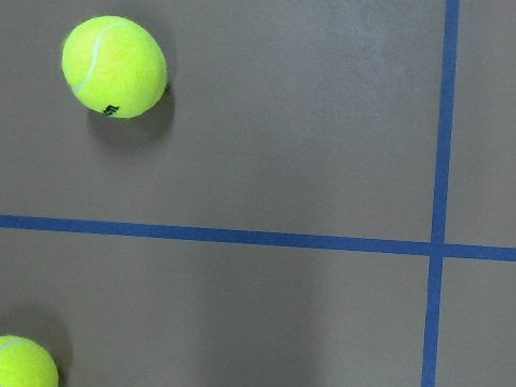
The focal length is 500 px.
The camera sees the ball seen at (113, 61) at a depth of 33 centimeters.
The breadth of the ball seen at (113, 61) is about 7 centimeters.
